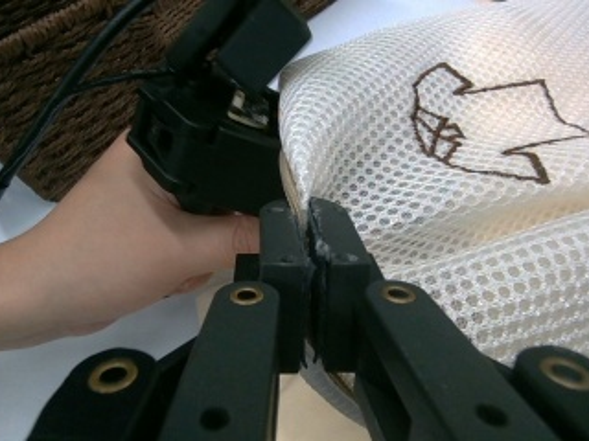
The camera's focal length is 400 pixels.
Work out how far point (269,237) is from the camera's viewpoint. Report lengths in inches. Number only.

3.4

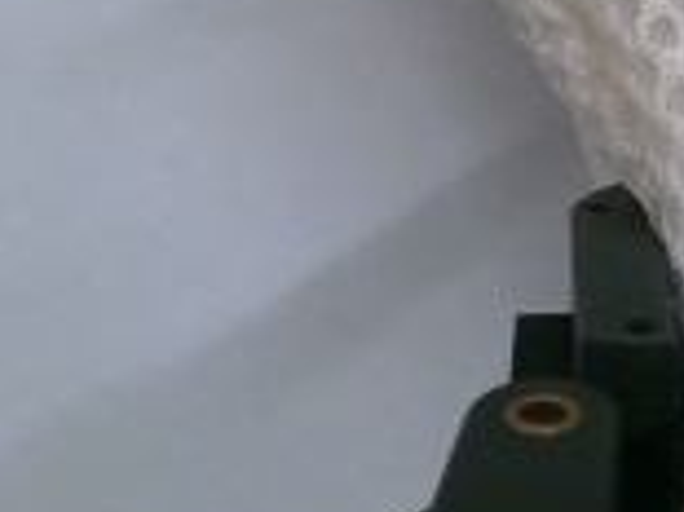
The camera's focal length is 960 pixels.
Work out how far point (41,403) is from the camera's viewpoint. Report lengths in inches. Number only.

5.7

